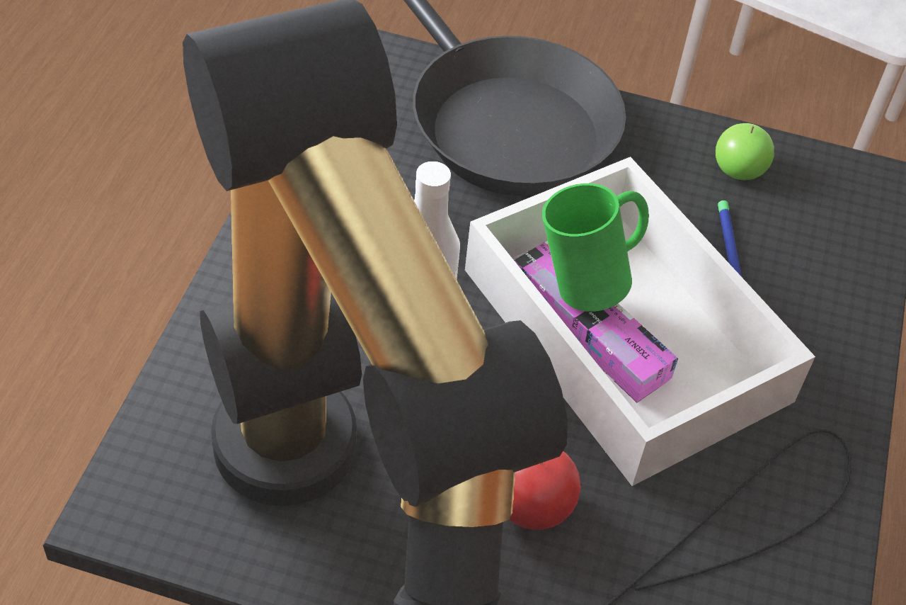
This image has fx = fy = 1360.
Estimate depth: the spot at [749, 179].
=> about 153 cm
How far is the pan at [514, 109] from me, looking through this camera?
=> about 158 cm
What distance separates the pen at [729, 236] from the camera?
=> about 147 cm
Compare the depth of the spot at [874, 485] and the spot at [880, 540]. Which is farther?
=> the spot at [880, 540]
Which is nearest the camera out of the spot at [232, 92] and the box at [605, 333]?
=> the spot at [232, 92]
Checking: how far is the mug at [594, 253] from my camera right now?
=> about 128 cm
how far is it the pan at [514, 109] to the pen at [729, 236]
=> about 30 cm
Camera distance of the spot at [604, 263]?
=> about 130 cm
